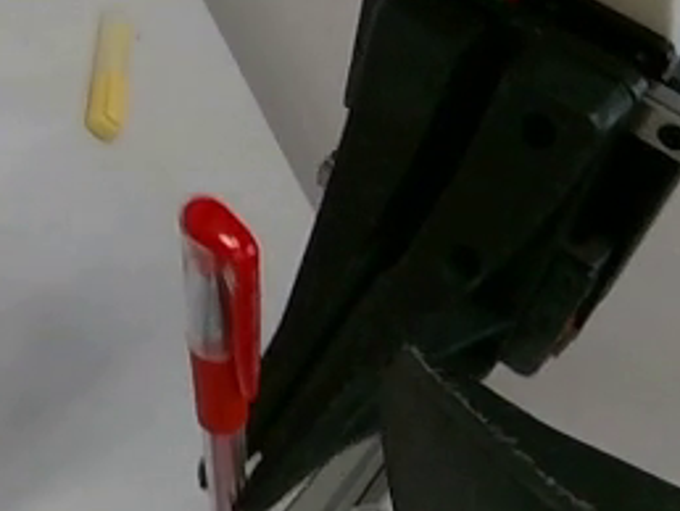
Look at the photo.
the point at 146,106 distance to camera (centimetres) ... 72
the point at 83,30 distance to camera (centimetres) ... 69
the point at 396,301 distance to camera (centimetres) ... 22
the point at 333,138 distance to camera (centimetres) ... 91
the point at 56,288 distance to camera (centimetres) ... 57
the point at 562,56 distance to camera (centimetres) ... 20
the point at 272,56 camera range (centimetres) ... 91
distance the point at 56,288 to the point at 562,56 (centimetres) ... 42
